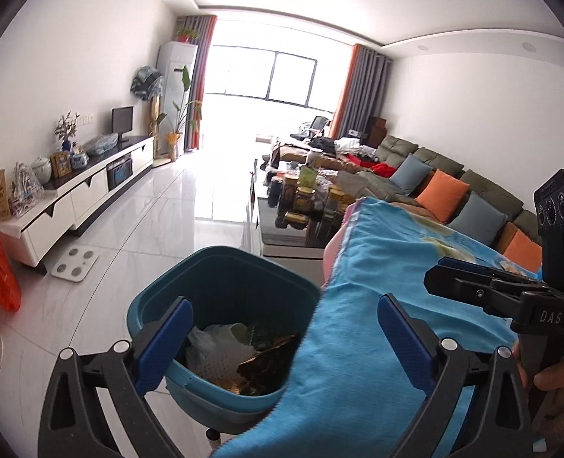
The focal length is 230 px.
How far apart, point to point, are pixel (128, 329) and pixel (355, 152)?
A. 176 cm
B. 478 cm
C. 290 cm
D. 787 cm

C

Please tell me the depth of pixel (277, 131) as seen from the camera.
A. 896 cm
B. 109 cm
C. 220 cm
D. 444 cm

D

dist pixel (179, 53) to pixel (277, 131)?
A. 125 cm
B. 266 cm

B

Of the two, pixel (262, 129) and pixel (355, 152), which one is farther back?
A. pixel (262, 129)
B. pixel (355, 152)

A

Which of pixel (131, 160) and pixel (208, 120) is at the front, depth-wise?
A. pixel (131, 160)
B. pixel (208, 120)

A

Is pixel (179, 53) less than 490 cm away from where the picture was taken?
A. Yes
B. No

A

